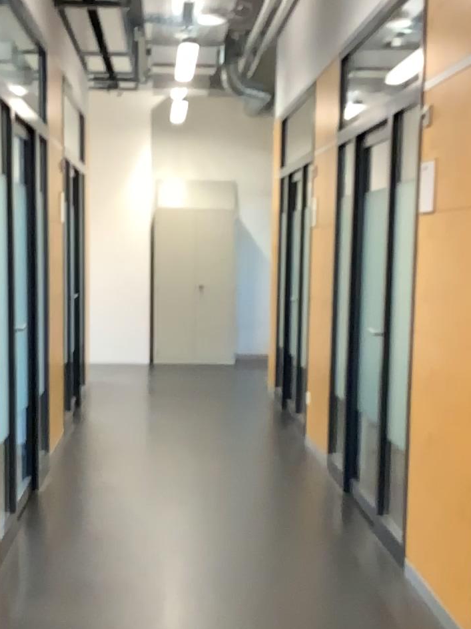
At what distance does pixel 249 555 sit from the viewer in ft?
15.9

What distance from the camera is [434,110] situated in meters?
4.11

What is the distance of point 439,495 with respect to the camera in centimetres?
410

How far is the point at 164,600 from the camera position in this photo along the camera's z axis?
4211 millimetres

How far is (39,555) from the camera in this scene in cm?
474

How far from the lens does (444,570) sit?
4021mm
